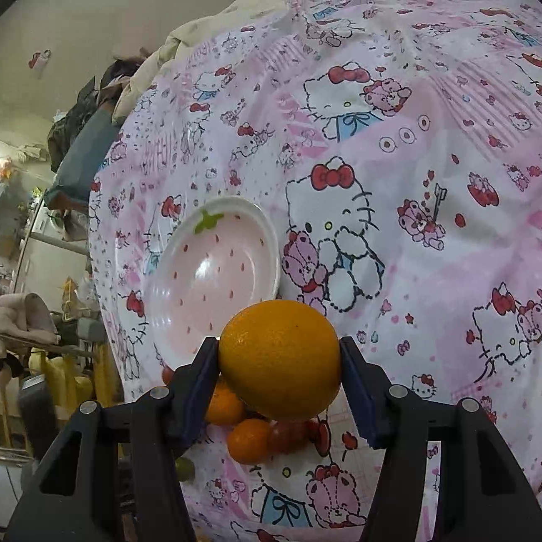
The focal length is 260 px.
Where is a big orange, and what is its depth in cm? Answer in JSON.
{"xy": [278, 349], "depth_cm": 9.7}
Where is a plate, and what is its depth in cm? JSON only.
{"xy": [218, 266], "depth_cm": 29.3}
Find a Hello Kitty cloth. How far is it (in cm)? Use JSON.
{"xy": [431, 160], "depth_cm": 16.6}
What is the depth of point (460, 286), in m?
0.142
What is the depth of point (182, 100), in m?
0.408
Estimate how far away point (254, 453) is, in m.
0.172
